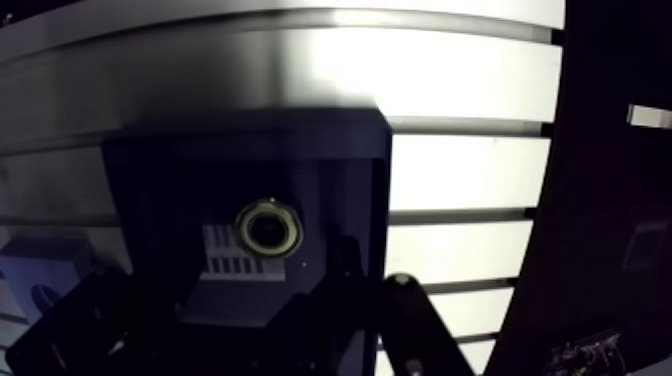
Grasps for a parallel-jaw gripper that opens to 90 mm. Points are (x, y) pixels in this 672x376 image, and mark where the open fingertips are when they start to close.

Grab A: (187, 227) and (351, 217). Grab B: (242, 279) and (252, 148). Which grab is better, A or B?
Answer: A

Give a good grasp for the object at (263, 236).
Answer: [[215, 210], [321, 236]]

